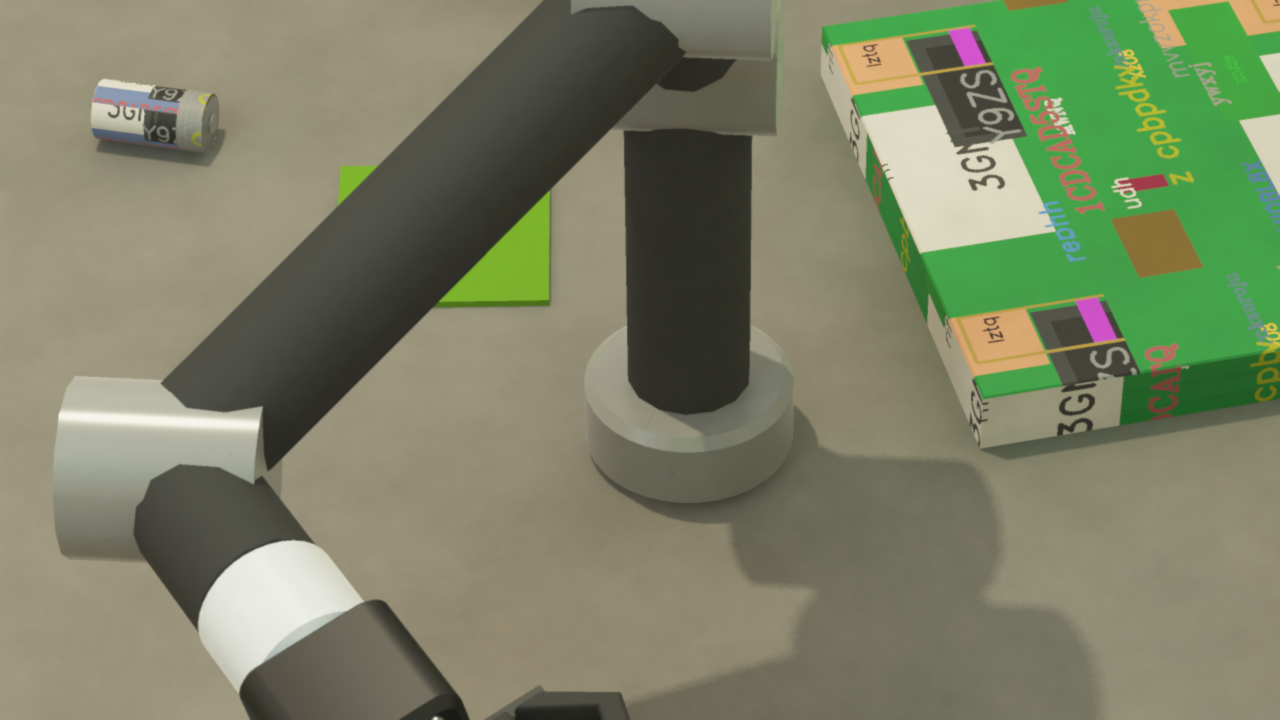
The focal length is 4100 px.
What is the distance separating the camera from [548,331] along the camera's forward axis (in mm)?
1683

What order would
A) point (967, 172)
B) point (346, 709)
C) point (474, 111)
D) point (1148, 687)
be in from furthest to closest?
point (967, 172) > point (1148, 687) > point (474, 111) > point (346, 709)

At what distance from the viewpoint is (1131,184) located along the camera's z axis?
5.597ft

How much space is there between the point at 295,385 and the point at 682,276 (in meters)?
0.208

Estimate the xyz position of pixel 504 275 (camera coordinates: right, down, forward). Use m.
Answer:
(-0.056, -0.035, 1.705)

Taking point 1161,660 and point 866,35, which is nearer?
point 1161,660

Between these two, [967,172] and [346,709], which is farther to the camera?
[967,172]

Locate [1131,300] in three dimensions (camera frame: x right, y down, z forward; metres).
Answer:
(0.198, -0.024, 1.651)

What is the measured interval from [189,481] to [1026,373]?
39.2 centimetres

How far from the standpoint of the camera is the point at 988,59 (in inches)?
69.69

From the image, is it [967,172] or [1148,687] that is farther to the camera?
[967,172]

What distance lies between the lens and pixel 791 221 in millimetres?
1734

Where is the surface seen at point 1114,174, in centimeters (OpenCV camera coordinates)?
(19.8, -7.7, 171.1)

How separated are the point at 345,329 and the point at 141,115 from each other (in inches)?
15.60

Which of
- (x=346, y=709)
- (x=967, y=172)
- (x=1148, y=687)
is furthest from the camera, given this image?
(x=967, y=172)

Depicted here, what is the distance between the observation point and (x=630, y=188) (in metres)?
1.536

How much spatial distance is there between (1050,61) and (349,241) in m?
0.475

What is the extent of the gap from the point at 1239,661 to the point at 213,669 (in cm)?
38.5

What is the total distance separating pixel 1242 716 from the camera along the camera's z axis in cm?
151.9

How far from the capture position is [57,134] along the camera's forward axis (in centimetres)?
178.3

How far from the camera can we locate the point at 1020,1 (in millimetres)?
1801

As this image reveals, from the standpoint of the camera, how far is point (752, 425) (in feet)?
5.215

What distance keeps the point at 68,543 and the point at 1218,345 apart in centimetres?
49.0
